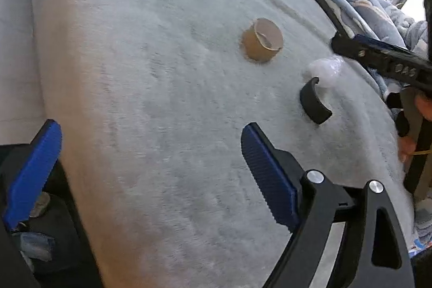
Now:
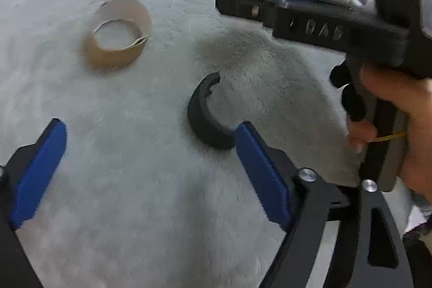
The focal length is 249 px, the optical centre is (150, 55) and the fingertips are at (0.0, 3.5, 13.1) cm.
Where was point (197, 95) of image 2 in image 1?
[309, 87]
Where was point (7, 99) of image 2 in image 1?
[199, 61]
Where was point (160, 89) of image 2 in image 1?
[285, 80]
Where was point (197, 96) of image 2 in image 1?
[309, 88]
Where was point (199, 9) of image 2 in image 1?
[298, 40]
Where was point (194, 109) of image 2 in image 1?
[307, 95]
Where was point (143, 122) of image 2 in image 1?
[279, 95]
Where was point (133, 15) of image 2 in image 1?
[270, 32]
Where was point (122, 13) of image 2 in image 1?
[264, 29]
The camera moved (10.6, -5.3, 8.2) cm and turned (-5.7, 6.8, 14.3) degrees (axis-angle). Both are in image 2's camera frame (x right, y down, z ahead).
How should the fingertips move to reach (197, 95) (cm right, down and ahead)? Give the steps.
Match in image 1: (309, 87)
Lens distortion: too large to triangulate
Depth by eye ≈ 14.7 cm
Right of the camera = (x − centre x) × depth ÷ focal length = (197 − 150) × 14.7 ÷ 249 = 2.8 cm
Down from the camera = (y − centre y) × depth ÷ focal length = (95 − 55) × 14.7 ÷ 249 = 2.4 cm
Offset = (right, down, depth) − fingertips = (2.8, 2.4, 14.7) − (0.0, 3.5, 13.1) = (2.8, -1.1, 1.6) cm
If I closed now, would that point be between the fingertips? no
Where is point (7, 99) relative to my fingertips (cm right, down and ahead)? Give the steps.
Match in image 1: (199, 61)
Lens distortion: too large to triangulate
Depth by eye ≈ 13.9 cm
Right of the camera ≈ -9.1 cm
Down from the camera ≈ 2.8 cm
Offset = (right, down, depth) − fingertips = (-9.1, 2.8, 13.9) − (0.0, 3.5, 13.1) = (-9.1, -0.7, 0.8) cm
If I closed now, would that point be between the fingertips? no
